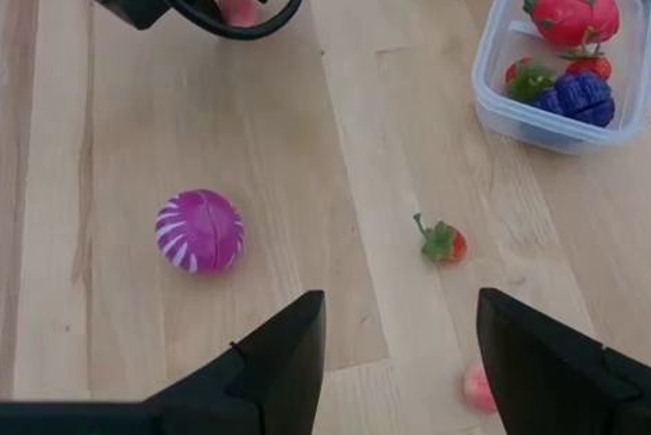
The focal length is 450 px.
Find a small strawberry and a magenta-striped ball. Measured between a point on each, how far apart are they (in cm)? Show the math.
Small strawberry: at (443, 239), depth ≈ 30.8 cm
Magenta-striped ball: at (197, 220), depth ≈ 27.8 cm
Gap across the image ≈ 15.8 cm
Depth gap = 30.8 - 27.8 = 3.0 cm
Straight-line distance = √(gap across the image² + depth gap²) = √(15.8² + 3.0²) = 16.1 cm
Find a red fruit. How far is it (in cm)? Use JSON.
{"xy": [573, 10], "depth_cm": 35.1}
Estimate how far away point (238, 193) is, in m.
0.331
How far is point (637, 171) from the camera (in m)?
0.347
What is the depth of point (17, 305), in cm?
29.6
